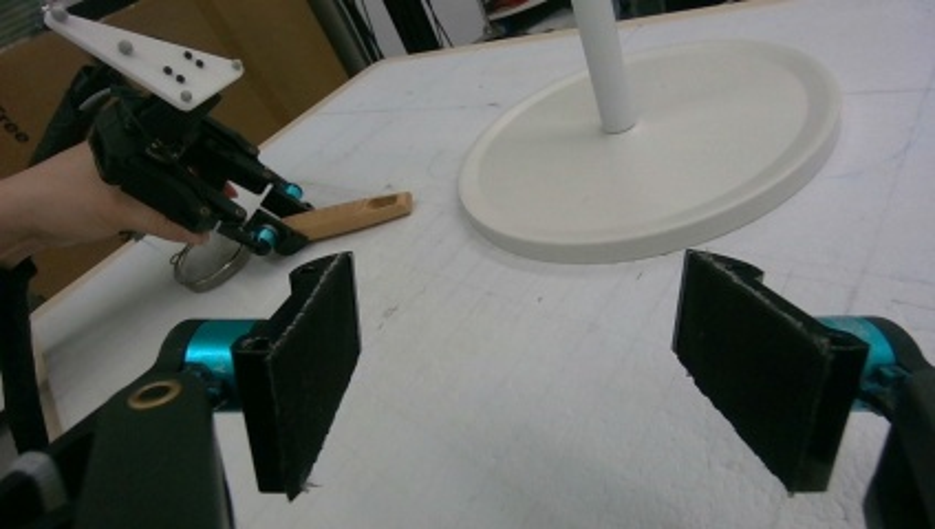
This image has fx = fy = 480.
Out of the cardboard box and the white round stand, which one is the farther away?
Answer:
the cardboard box
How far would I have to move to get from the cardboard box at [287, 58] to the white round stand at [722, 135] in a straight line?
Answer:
around 2.059 m
